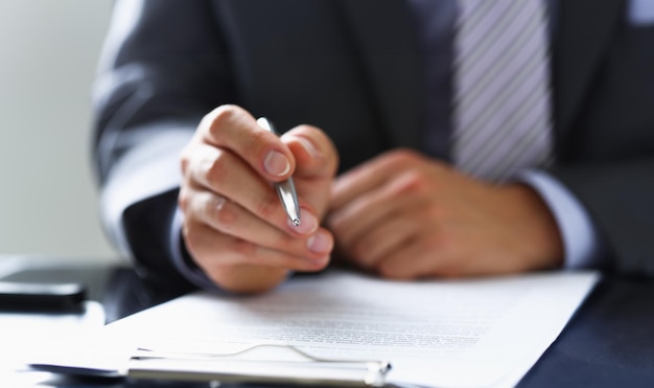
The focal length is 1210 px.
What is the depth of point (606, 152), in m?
0.884
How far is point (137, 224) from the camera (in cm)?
77.3
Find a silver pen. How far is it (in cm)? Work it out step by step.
Position in the image: (284, 185)
Edges: (263, 117), (297, 225)
Apparent span = √((297 − 263)² + (225 − 117)²) = 113 px
True span ≈ 5.9 cm
Depth = focal length × true span ÷ apparent span = 1210 × 5.9 ÷ 113 = 63.2 cm
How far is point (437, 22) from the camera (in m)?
0.901
